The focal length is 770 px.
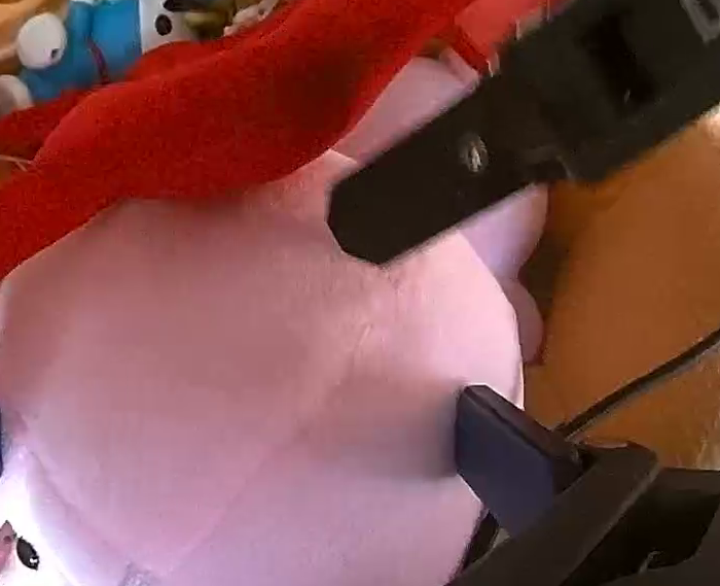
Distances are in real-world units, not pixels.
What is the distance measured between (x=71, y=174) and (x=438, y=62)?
12.5 cm

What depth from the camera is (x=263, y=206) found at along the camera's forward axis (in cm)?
14.2

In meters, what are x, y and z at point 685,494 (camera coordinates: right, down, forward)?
(0.041, 0.025, 0.087)

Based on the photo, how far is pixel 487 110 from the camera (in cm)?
10.5

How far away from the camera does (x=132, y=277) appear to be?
5.36 inches

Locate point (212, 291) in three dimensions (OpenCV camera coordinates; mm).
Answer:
(-26, 0, 137)

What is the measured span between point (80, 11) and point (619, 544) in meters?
0.243

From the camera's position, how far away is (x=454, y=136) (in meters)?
0.110

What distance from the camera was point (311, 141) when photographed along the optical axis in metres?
0.135

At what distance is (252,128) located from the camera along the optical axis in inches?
5.20

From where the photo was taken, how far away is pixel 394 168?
0.116 metres

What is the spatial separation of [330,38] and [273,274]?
0.141 ft

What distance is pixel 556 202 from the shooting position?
25.7cm

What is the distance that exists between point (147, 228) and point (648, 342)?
153 mm

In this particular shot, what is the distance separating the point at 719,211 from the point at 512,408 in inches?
5.09

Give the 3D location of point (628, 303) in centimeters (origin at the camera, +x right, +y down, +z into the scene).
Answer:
(8.3, 0.4, 22.7)

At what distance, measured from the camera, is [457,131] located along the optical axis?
10.9 centimetres
